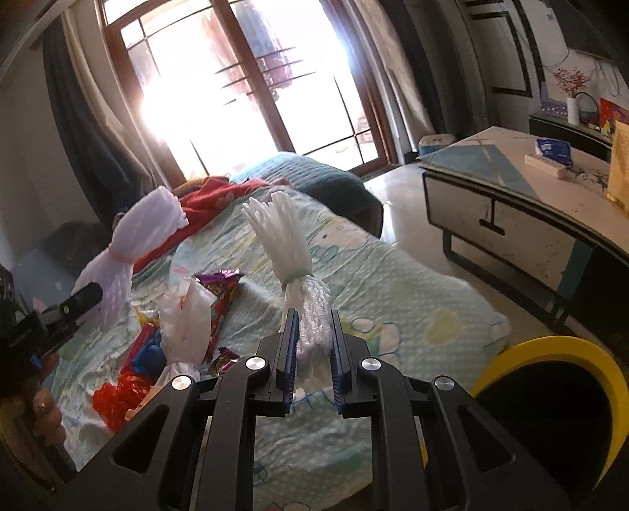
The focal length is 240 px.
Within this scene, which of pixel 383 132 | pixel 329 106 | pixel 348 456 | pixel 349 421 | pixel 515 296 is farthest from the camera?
pixel 383 132

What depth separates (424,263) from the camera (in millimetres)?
1007

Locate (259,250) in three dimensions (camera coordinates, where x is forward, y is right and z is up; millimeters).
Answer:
(360, -81, 12)

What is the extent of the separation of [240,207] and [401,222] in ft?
3.454

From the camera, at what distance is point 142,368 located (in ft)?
0.575

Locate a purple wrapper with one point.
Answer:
[220,291]

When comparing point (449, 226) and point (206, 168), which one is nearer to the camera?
point (449, 226)

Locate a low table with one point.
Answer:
(531, 204)

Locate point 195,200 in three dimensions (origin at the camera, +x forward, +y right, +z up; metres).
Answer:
(0.571, -0.311, 0.153)

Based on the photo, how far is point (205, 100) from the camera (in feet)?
4.278

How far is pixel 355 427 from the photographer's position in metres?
0.133

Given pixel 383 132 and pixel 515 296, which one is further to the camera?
pixel 383 132

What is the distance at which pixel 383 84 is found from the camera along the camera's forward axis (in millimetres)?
1452

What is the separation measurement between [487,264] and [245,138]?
1677 mm

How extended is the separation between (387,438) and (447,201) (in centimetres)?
87.5

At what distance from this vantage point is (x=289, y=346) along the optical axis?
0.088 meters

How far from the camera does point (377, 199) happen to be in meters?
0.809

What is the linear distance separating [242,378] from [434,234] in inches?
49.31

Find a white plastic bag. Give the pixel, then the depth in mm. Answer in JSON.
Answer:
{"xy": [185, 318], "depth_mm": 199}

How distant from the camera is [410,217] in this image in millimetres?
1317
